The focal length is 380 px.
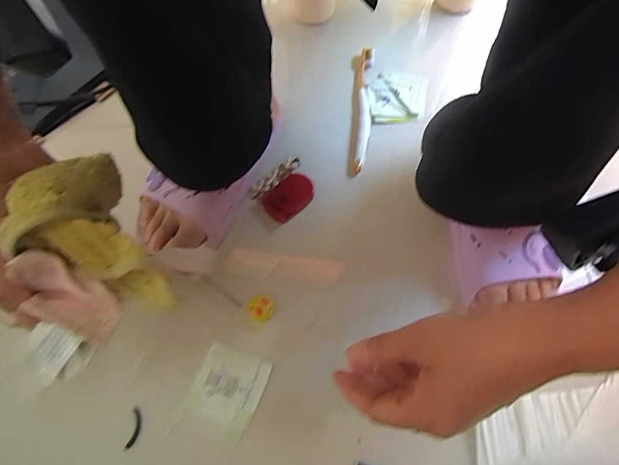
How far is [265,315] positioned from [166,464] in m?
0.141

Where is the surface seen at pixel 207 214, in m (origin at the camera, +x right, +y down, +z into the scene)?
(-0.095, -0.017, 0.362)

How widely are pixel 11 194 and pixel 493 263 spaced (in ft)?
1.168

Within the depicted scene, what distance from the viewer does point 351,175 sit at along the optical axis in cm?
43.0

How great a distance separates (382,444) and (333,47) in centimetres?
50.4

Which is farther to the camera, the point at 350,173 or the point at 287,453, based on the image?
the point at 350,173

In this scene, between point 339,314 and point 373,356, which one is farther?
point 339,314

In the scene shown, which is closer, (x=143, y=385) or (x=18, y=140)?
(x=18, y=140)

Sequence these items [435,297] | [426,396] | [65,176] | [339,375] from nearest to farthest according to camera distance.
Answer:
[426,396]
[65,176]
[339,375]
[435,297]

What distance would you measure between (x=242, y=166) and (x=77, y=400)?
24.4 cm

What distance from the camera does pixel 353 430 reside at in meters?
0.331

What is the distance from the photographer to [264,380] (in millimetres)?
343

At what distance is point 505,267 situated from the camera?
339 millimetres

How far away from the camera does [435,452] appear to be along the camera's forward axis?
12.69 inches

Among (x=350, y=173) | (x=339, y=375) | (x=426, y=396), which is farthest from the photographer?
(x=350, y=173)

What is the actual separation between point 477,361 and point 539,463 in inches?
7.74

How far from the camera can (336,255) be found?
38.9cm

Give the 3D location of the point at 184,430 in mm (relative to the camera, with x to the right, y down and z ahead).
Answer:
(-106, 168, 328)

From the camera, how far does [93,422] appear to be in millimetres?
327

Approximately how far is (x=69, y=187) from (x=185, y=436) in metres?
0.225

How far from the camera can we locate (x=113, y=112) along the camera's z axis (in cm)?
48.5

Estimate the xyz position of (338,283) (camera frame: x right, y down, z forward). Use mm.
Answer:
(29, 51, 378)

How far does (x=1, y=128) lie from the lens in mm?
238
